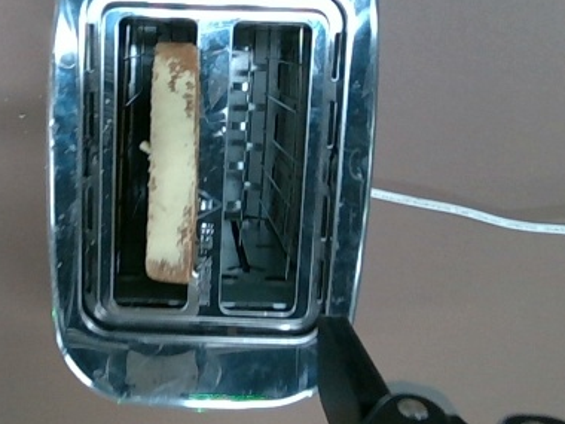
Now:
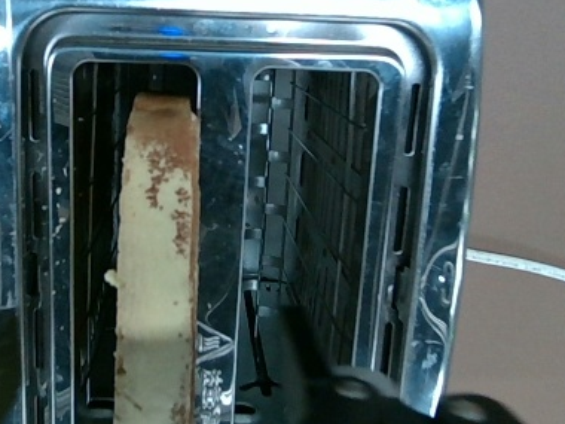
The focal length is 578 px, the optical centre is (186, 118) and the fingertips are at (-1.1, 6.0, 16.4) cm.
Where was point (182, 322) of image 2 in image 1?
[189, 156]
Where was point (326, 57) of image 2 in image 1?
[279, 14]
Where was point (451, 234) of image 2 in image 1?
[362, 130]
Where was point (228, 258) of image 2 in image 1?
[217, 146]
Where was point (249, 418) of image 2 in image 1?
[232, 281]
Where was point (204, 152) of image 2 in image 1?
[201, 75]
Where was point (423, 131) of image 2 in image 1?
[343, 64]
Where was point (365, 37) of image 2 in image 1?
[303, 2]
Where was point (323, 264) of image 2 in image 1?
[290, 184]
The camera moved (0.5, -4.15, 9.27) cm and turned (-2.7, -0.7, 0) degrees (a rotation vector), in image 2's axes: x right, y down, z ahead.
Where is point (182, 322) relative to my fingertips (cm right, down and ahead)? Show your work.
Same point in image 1: (189, 156)
Lens distortion: small
Without the rotation = (189, 156) rotated by (2.7, 0.7, 0) degrees = (196, 129)
Shift in y = 129 − 322 = -193 px
Pixels from centre = 129 − 118 = 11 px
Depth = (focal length × move down − pixels from centre × move ahead) / shift = (578 × (-4.15) − 11 × 9.27) / (-193) = (-2398.7 − 101.97) / (-193) = -2500.67 / (-193) = 13.0 cm
Right of the camera = (x − centre x) × depth / focal length = (182 − 186) × 13.0 / 578 = -0.1 cm
Down from the camera = (y − centre y) × depth / focal length = (322 − 118) × 13.0 / 578 = 4.6 cm
Offset = (right, down, depth) − fingertips = (-0.1, 4.6, 13.0) − (-1.1, 6.0, 16.4) = (1.0, -1.4, -3.4) cm
Would the fingertips close on that exact spot? maybe
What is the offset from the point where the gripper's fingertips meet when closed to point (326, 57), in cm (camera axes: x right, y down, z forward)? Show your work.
Same point in image 1: (279, 14)
Lens distortion: small
Without the rotation = (279, 14) rotated by (2.7, 0.7, 0) degrees = (287, -15)
Shift in y = -15 − 57 = -72 px
Pixels from centre = -15 − 118 = -133 px
Depth = (focal length × move down − pixels from centre × move ahead) / shift = (578 × (-4.15) − (-133) × 9.27) / (-72) = (-2398.7 − (-1232.91)) / (-72) = -1165.79 / (-72) = 16.2 cm
Right of the camera = (x − centre x) × depth / focal length = (326 − 186) × 16.2 / 578 = 3.9 cm
Down from the camera = (y − centre y) × depth / focal length = (57 − 118) × 16.2 / 578 = -1.7 cm
Offset = (right, down, depth) − fingertips = (3.9, -1.7, 16.2) − (-1.1, 6.0, 16.4) = (5.0, -7.7, -0.2) cm
Would the fingertips close on that exact spot? no
